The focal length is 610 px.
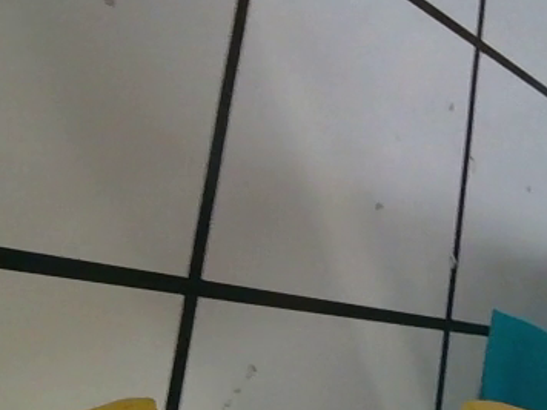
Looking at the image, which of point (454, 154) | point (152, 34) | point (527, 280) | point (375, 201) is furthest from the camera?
point (527, 280)

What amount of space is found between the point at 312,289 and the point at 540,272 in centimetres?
12.4

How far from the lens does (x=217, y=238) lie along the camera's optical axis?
5.62 inches

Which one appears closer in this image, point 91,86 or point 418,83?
point 91,86

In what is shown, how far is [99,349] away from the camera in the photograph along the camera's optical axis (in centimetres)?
12.4

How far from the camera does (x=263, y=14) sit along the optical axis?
0.502ft

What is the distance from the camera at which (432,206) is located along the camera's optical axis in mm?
195

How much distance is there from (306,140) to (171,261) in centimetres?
5.0

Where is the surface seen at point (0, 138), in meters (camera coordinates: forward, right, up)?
(0.113, -0.050, 0.012)

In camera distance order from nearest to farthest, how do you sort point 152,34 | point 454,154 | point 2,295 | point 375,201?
point 2,295 < point 152,34 < point 375,201 < point 454,154

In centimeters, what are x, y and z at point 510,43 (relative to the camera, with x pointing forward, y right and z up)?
(22.9, 9.1, 6.2)

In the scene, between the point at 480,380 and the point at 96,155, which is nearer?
the point at 96,155

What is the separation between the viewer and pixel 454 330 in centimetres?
20.1

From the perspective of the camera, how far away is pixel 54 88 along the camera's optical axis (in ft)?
0.393

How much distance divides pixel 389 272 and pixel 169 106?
0.277 ft

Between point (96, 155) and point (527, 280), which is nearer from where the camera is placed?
point (96, 155)

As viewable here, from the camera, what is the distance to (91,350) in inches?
4.84

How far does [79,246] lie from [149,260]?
1.6 cm

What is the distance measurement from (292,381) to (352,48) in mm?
93

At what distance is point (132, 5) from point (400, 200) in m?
0.097

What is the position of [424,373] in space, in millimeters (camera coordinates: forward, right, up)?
(190, 48, -54)

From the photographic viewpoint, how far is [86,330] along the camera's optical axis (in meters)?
0.122

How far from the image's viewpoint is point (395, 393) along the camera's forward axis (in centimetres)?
18.2
